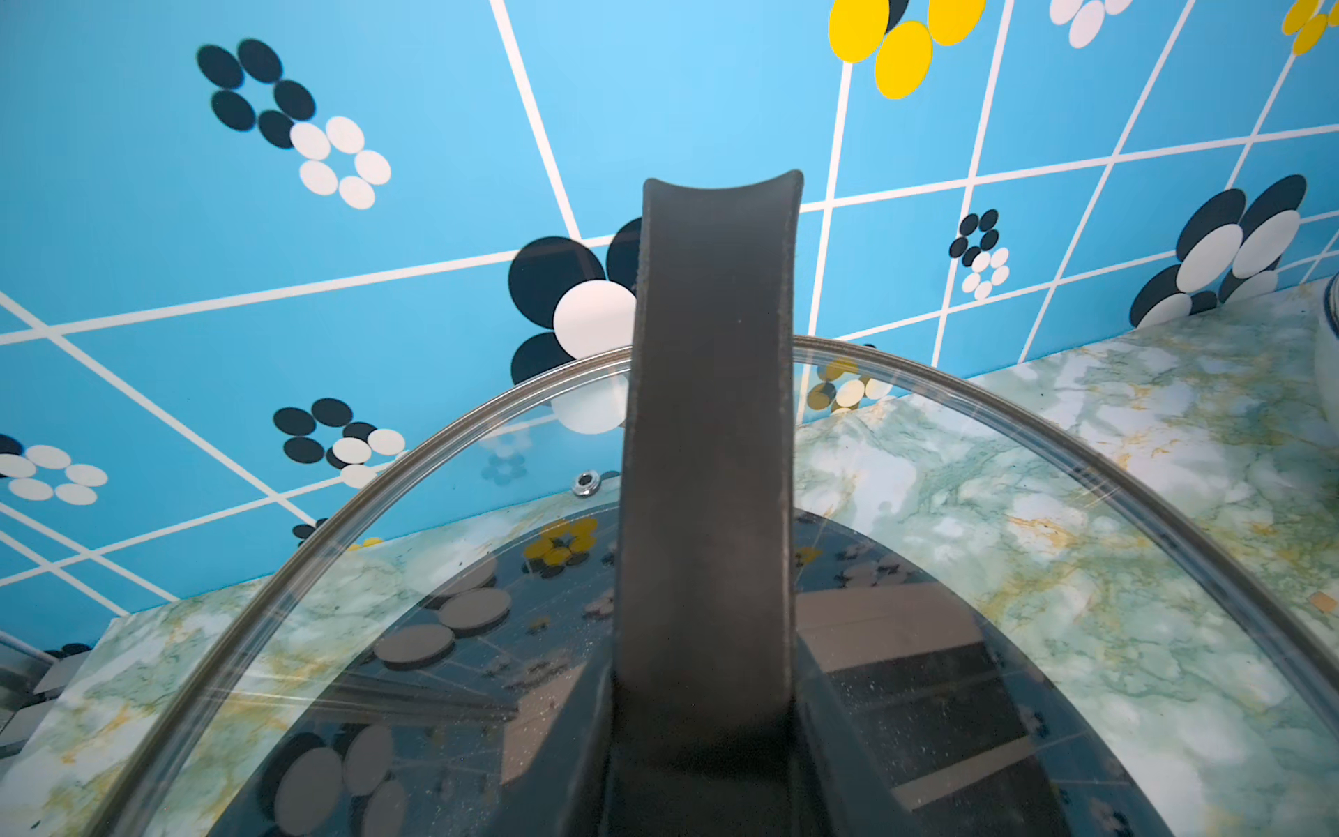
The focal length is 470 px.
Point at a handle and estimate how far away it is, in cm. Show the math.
Pixel: (713, 434)
Opposite edges: (620, 503), (792, 504)
Apparent size = sqrt((792 - 620)^2 + (504 - 503)^2) = 172 px
True size ≈ 3.4 cm
Depth = focal length * true size / apparent size = 470 * 3.4 / 172 = 9.3 cm
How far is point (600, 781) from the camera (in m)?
0.072
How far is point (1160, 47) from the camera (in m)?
0.287
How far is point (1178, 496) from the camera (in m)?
0.304
